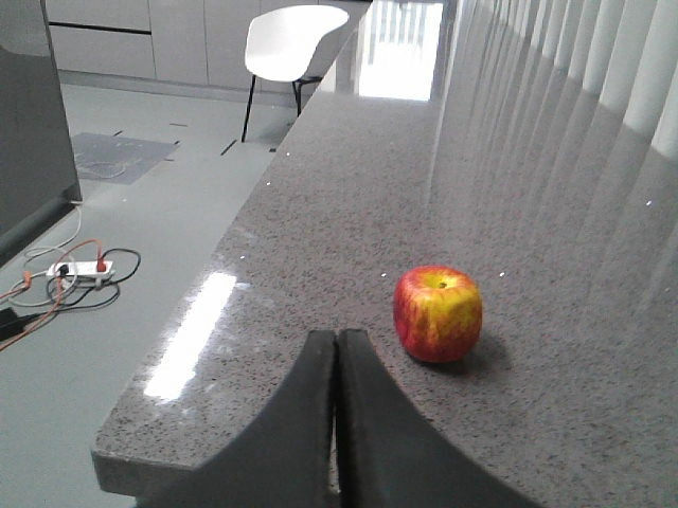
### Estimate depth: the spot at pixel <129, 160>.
I'd estimate 293.5 cm.

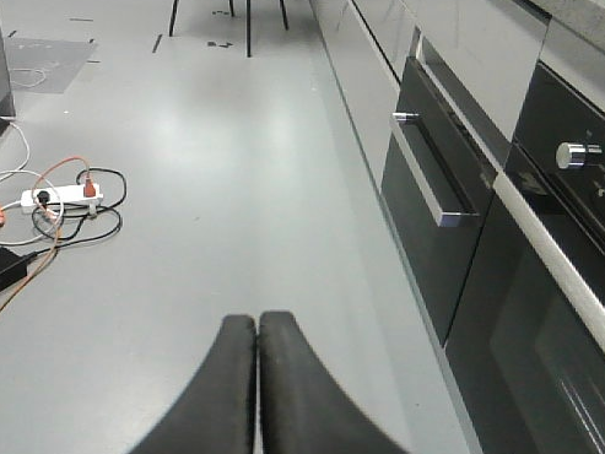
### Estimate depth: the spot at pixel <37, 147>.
I'd estimate 196.6 cm.

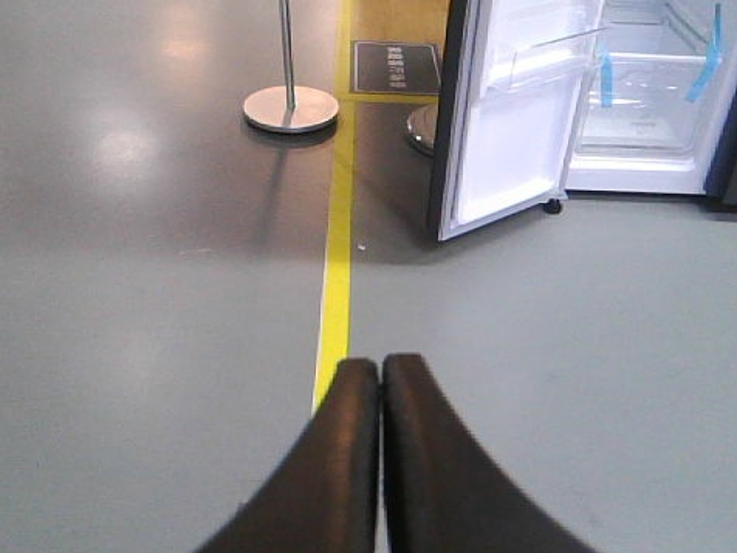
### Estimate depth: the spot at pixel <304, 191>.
I'd estimate 185.0 cm.

